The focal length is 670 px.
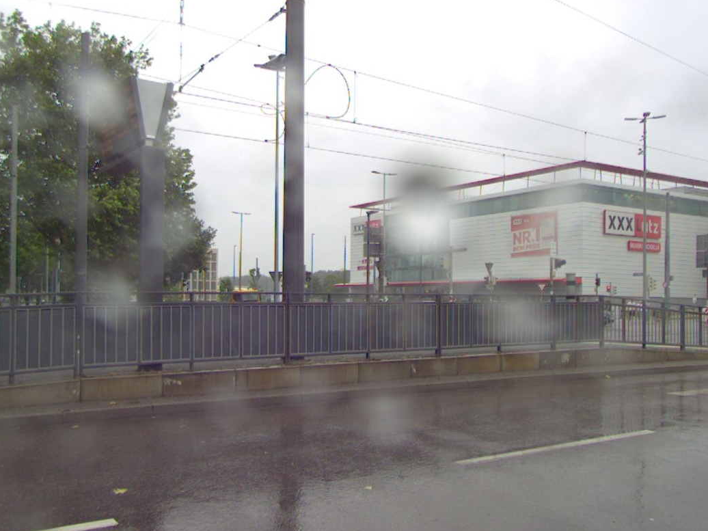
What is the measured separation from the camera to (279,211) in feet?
31.6

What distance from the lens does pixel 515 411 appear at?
39.2 ft

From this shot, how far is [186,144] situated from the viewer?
39.0 metres

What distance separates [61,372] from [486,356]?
686 cm

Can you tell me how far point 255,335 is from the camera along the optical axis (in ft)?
29.3

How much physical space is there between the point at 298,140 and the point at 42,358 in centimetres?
460

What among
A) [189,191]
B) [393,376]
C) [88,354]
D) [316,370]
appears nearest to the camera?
[88,354]

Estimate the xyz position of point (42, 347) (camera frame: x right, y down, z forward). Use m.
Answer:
(-3.52, 0.88, 7.24)

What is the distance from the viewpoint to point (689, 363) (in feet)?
46.8

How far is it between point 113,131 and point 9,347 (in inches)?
126

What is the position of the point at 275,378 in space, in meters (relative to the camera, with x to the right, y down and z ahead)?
(-1.07, 1.46, 8.96)

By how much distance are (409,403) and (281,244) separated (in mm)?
2992

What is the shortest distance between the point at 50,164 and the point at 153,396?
1323 inches

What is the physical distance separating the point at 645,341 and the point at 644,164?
133ft

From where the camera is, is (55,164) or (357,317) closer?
(357,317)

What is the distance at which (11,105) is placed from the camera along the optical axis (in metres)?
7.15

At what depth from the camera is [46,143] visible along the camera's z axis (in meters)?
34.2

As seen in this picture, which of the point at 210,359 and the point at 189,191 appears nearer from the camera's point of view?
the point at 210,359

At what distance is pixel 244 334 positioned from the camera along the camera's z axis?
885 cm

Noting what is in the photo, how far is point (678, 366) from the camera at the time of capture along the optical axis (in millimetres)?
13661

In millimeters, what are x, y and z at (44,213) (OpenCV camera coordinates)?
(-16543, -2695, 34390)

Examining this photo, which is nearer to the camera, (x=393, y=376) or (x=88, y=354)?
(x=88, y=354)

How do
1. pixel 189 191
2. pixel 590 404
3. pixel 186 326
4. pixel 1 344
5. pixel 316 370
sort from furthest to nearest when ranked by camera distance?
pixel 189 191 → pixel 590 404 → pixel 316 370 → pixel 186 326 → pixel 1 344
